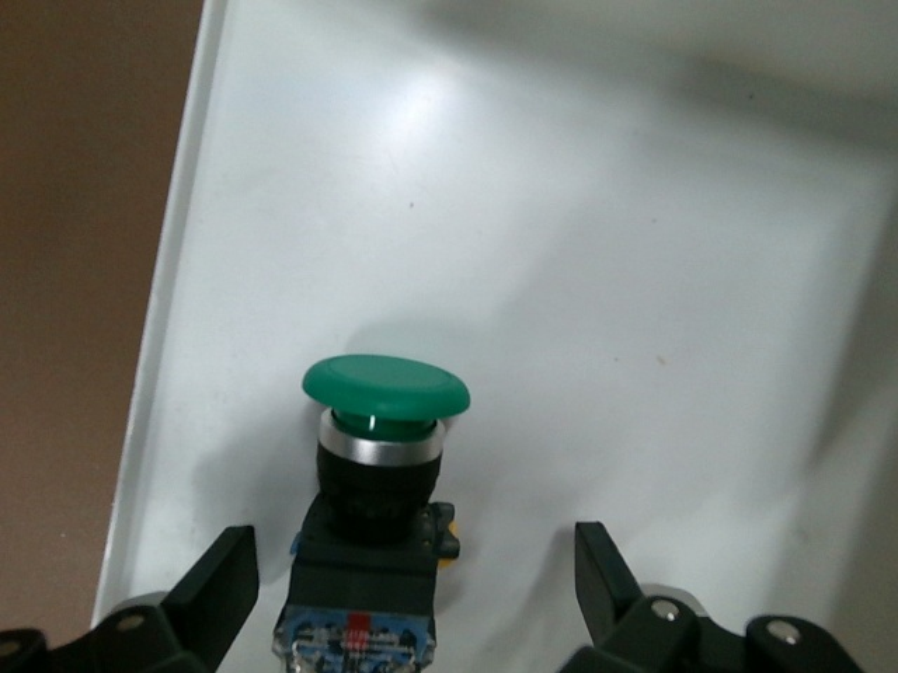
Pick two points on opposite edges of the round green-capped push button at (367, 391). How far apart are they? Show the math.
Physical size ≈ 3.6 cm
Endpoints: (303, 380), (466, 408)
Apparent size = √((466 - 303)² + (408 - 380)²) = 165 px
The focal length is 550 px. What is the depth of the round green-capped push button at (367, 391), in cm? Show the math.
Depth = focal length · physical size / apparent size = 550 · 3.6 / 165 = 12.0 cm
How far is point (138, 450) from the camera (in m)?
0.142
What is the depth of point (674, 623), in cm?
10.0
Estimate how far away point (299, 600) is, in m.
0.121
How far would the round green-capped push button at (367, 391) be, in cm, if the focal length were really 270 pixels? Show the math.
Depth = focal length · physical size / apparent size = 270 · 3.6 / 165 = 5.9 cm
